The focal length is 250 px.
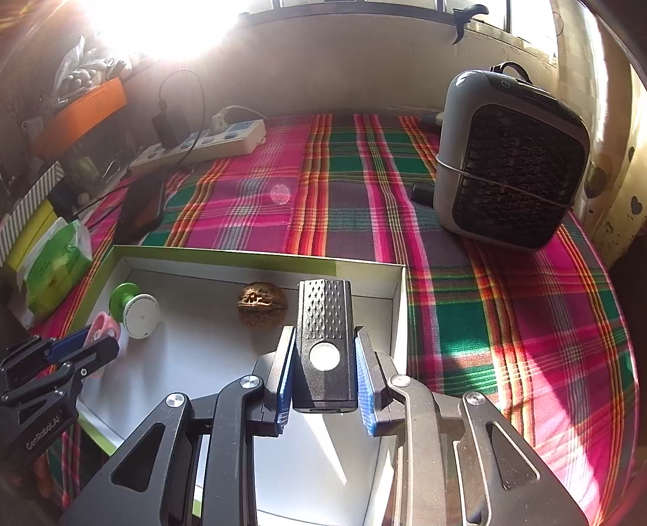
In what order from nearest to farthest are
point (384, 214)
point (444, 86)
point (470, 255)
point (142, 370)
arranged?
point (142, 370)
point (470, 255)
point (384, 214)
point (444, 86)

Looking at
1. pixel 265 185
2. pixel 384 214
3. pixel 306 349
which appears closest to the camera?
pixel 306 349

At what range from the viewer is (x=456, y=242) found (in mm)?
180

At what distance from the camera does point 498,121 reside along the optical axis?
99 millimetres

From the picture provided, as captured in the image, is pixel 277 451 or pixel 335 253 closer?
pixel 277 451

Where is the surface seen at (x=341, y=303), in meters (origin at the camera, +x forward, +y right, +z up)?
(0.118, 0.009, -0.015)

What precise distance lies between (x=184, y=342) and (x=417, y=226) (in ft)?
0.652

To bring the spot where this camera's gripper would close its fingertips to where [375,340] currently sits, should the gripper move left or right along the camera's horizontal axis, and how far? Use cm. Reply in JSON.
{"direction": "right", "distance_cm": 3.0}

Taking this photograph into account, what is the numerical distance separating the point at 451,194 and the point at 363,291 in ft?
0.308

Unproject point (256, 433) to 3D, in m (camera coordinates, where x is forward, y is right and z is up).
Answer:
(0.064, -0.020, -0.050)

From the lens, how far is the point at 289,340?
0.342 feet

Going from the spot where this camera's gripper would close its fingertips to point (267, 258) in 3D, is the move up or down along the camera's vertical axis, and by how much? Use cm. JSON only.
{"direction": "up", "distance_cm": 4.4}

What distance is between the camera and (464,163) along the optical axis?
0.131 meters

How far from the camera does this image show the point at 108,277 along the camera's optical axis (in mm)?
164

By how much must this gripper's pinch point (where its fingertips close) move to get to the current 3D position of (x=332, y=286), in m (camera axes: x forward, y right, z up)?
(-0.004, 0.004, 0.029)

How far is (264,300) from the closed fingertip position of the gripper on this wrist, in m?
0.040

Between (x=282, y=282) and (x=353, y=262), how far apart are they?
0.050 m

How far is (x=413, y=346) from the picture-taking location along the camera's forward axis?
13.7 cm

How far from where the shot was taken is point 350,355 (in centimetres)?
10.2

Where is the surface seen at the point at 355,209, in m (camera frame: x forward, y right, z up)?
(0.211, 0.029, 0.054)

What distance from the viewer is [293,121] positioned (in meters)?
0.362

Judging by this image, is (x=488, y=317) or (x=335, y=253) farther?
(x=335, y=253)

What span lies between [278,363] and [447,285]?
5.04 inches

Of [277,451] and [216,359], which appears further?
[216,359]

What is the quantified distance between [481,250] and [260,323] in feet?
0.573

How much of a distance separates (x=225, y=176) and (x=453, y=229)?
25.2cm

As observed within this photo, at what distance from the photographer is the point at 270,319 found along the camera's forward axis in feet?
0.450
